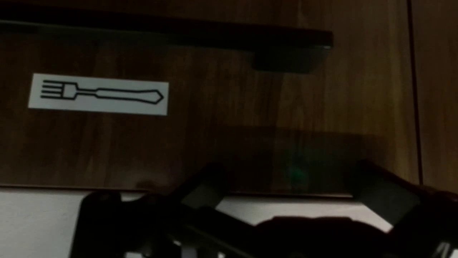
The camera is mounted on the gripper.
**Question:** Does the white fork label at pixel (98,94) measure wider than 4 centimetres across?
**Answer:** no

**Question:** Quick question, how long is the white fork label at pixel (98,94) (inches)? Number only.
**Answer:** 2.9

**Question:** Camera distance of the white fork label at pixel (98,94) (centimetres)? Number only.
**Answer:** 14.3

